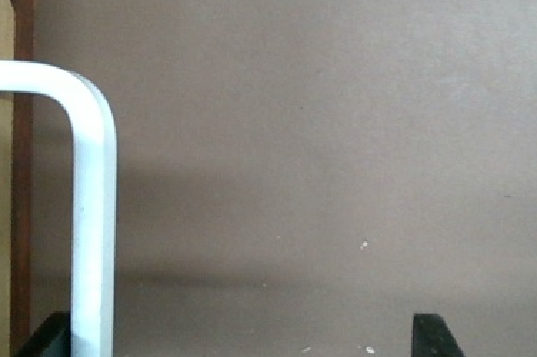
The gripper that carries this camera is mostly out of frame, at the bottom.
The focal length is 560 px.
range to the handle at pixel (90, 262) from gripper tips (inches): 2.3
